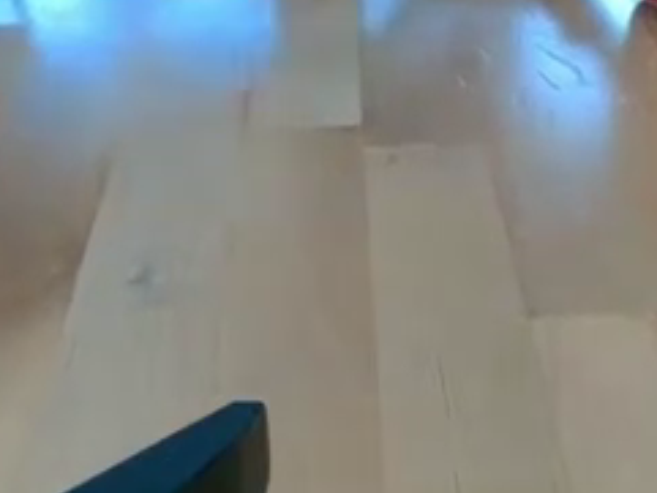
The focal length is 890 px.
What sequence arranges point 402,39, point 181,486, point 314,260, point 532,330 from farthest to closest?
point 402,39 > point 314,260 > point 532,330 > point 181,486

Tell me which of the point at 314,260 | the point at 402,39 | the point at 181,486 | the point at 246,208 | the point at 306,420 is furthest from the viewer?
the point at 402,39

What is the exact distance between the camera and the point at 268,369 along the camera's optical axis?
0.841 feet

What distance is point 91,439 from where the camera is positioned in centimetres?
24.1

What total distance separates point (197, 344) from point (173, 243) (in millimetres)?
49

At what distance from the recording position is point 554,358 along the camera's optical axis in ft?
0.831

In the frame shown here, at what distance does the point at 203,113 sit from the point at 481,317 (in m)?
0.157

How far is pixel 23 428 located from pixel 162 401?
0.118 feet

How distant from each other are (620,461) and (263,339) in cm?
10.9

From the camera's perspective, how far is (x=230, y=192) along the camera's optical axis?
32.4 centimetres

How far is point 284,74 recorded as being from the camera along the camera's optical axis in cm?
38.9

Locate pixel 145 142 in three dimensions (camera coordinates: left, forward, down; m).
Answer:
(0.068, 0.352, -0.039)

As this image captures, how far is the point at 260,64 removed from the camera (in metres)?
0.396

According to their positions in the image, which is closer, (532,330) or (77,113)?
(532,330)

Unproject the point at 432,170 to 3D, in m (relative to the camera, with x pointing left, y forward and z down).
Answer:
(-0.039, 0.330, -0.028)

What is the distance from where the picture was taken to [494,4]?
1.435 feet

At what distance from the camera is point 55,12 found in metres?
0.441

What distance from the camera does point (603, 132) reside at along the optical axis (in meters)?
0.345

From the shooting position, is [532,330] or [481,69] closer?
[532,330]

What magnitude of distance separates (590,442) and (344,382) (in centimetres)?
7.0

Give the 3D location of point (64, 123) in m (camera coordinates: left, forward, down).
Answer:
(0.101, 0.364, -0.048)

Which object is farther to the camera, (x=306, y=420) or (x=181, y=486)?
(x=306, y=420)

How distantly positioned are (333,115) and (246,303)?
11.2cm
